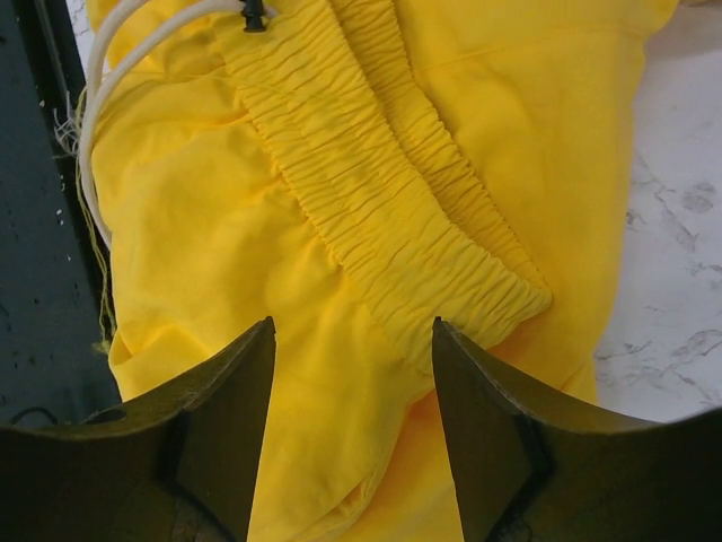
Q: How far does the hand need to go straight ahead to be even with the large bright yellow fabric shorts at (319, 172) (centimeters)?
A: Still 6.1 cm.
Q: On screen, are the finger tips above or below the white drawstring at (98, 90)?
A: In the picture, the finger tips are below the white drawstring at (98, 90).
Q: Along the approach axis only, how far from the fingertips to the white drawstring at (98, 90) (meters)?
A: About 0.084 m.
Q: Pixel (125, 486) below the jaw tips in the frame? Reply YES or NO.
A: YES.
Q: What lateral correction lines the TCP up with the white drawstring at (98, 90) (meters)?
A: It comes to 0.099 m left.
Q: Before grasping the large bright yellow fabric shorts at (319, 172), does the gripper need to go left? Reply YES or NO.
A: YES
